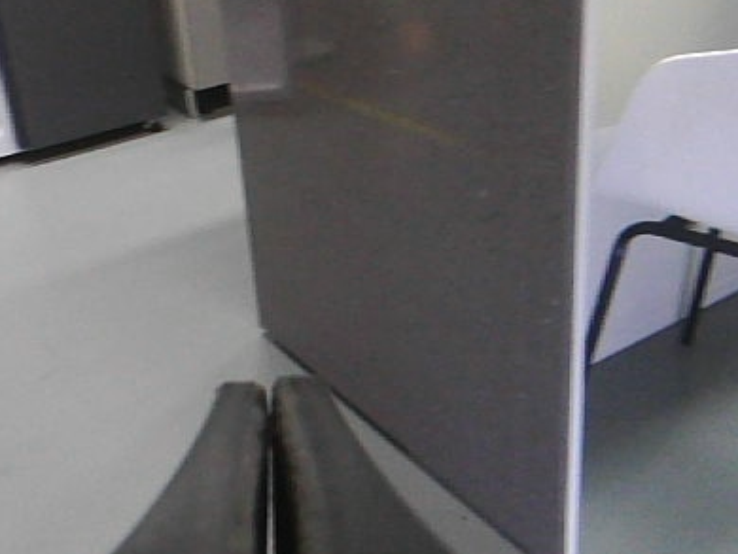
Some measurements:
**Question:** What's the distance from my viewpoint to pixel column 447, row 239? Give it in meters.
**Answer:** ~1.261 m

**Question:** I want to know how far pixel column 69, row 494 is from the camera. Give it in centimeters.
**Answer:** ~147.1 cm

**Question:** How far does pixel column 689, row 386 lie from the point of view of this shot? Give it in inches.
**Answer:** ~65.8 in

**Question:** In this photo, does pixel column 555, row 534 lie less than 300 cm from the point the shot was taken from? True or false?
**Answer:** True

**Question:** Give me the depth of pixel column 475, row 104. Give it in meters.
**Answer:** ~1.123 m

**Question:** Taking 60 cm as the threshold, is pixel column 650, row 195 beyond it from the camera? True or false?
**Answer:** True

